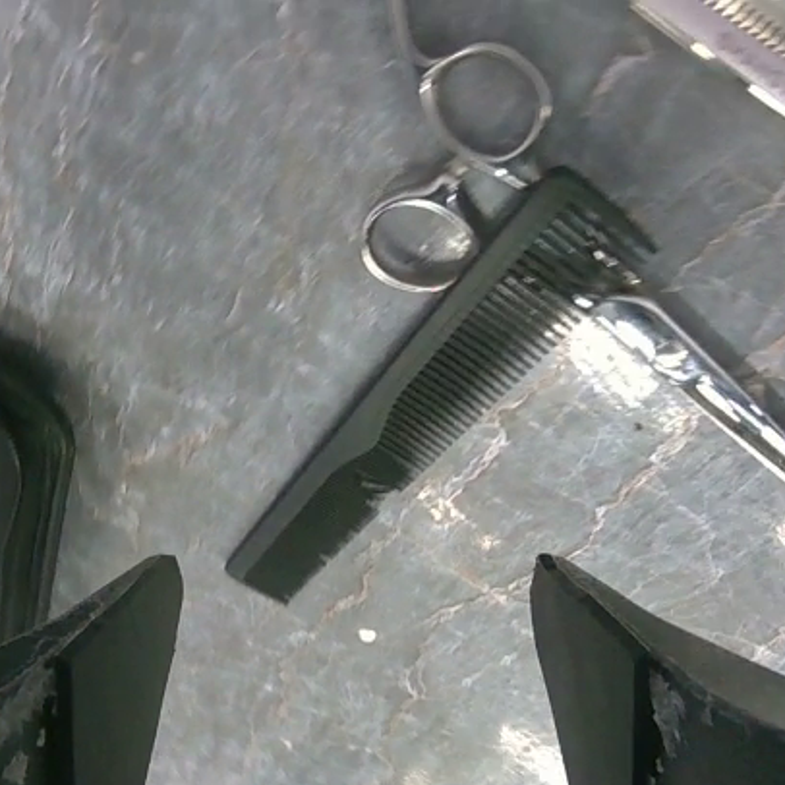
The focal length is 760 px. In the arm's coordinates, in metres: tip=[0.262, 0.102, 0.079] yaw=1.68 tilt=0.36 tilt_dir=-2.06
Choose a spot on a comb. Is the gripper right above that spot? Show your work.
Comb: at (495, 325)
Going straight down, the gripper lands at: (435, 387)
Gap right in the image ≈ 0.014 m
Gap up in the image ≈ 0.021 m
Image right, in the arm's axes = (cos(yaw), sin(yaw)) = (cos(1.68), sin(1.68)) = (-0.109, 0.994)
Image up, in the arm's axes = (-sin(yaw), cos(yaw)) = (-0.994, -0.109)
Move = gap right × image right + gap up × image up = 0.014 × (-0.109, 0.994) + 0.021 × (-0.994, -0.109) = (-0.022, 0.012) m
Target = tip + move = (0.262, 0.102) + (-0.022, 0.012) = (0.240, 0.114) m
Length of the move = √((-0.022)² + 0.012²) = 0.025 m
Lined up (within 0.02 m)? 0.025 ≥ 0.02, so no
